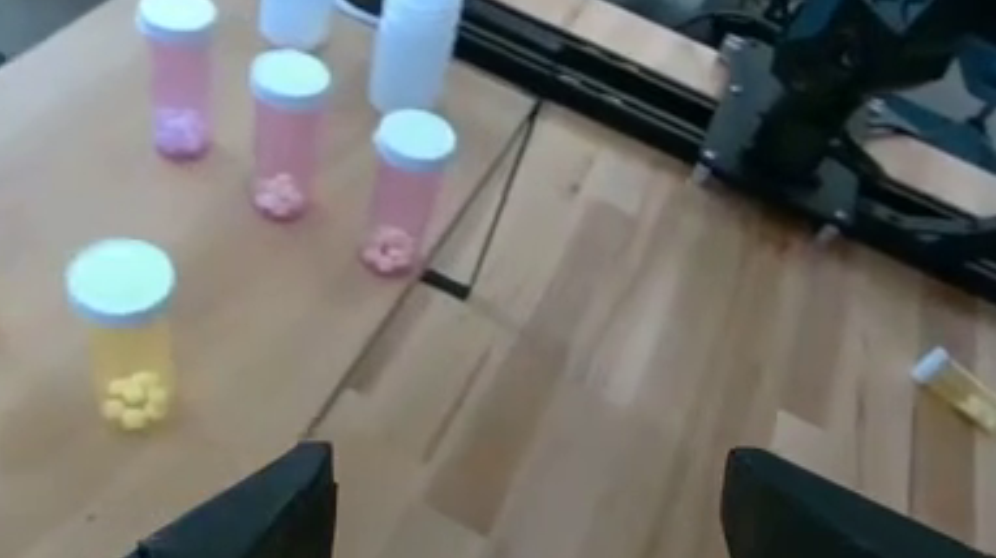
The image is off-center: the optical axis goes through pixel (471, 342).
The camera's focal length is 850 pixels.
Find x, y, z, in cm, such that the pink medicine bottle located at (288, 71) is at the fingertip point plus (x, y, z) along the camera axes x forward, y left, z up. Answer: (18.0, 7.2, 11.2)
